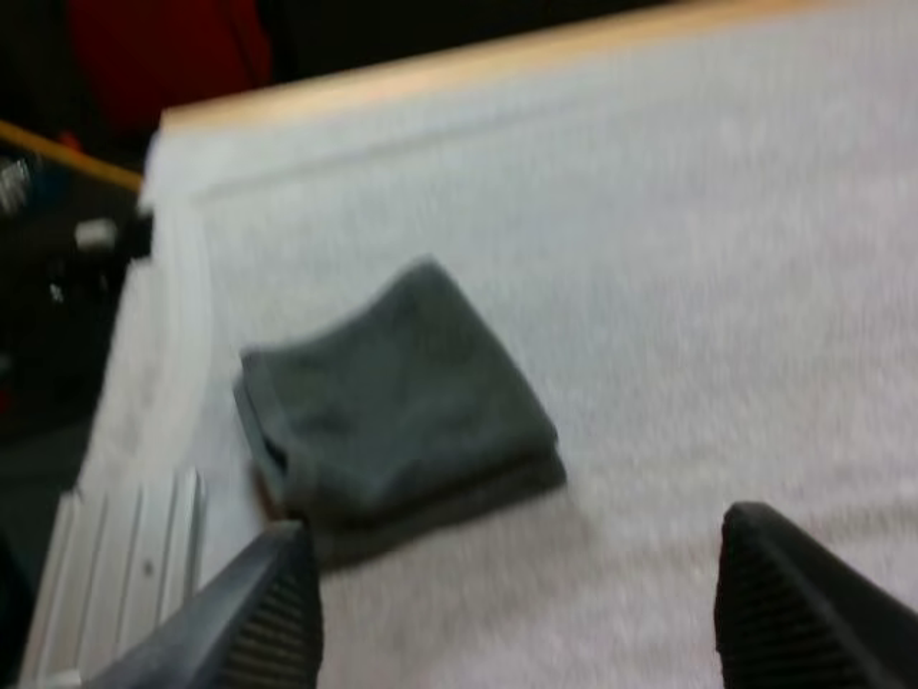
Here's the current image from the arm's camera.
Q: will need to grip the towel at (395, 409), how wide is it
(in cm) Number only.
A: 14.5
